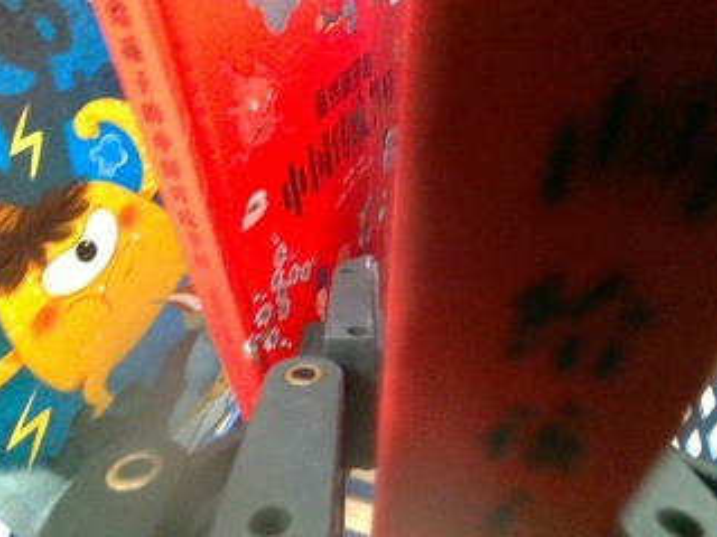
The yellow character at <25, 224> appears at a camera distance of 16.5 cm.
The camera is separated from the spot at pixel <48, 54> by 16.2 cm.
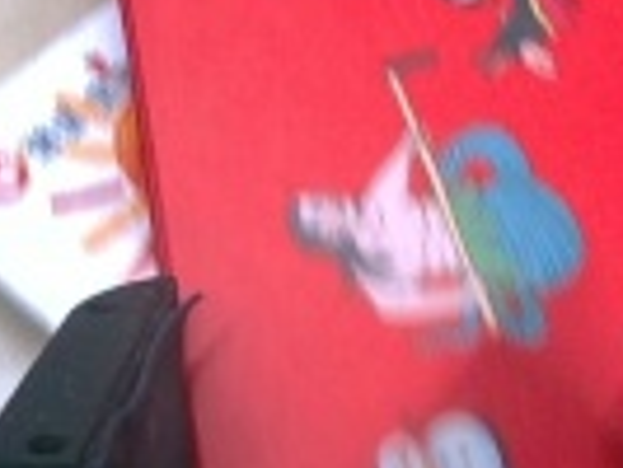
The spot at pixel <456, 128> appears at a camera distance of 12.2 cm.
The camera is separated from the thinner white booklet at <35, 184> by 13.5 cm.
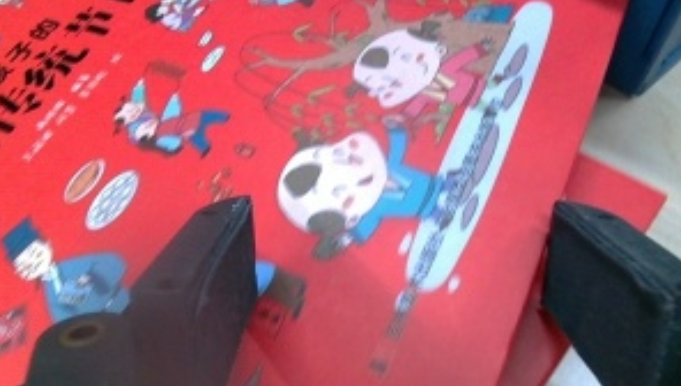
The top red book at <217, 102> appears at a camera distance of 14.1 cm.
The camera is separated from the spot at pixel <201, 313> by 6.7 cm.
